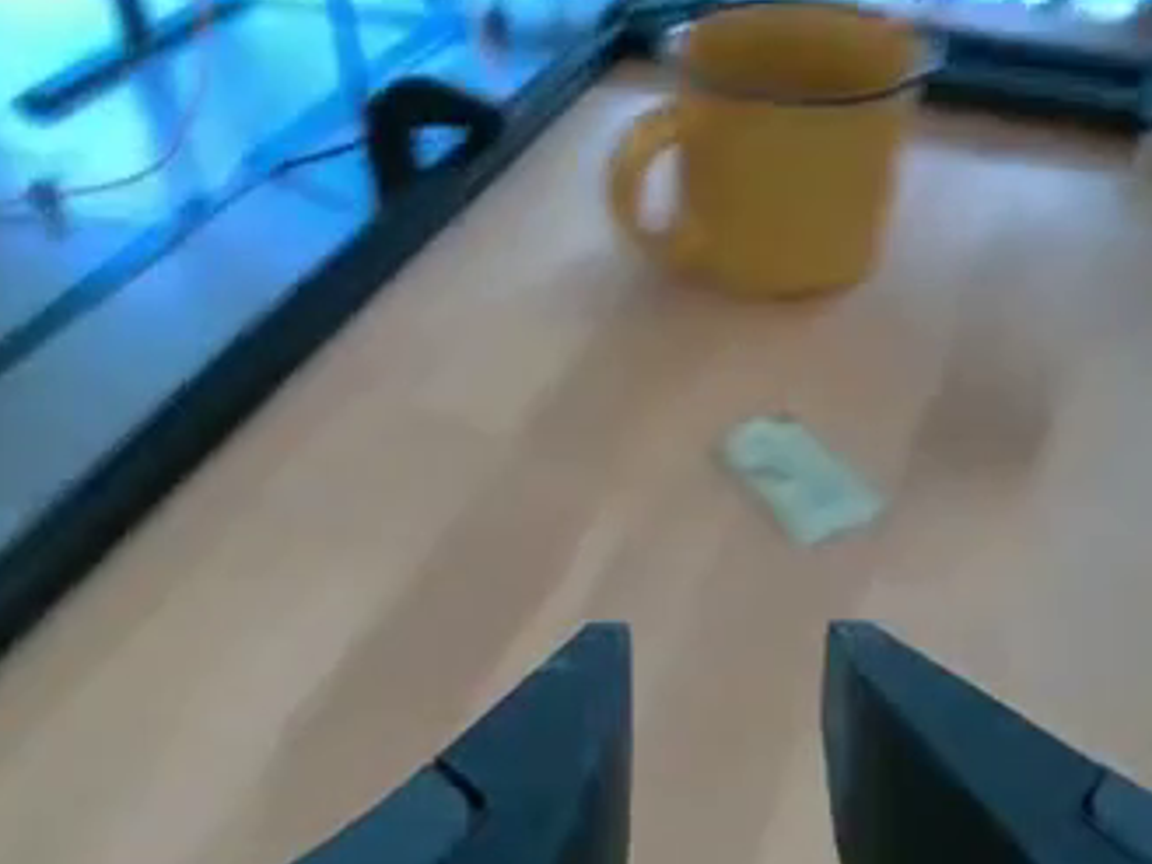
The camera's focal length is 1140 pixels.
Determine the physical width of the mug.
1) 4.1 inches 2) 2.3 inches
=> 1
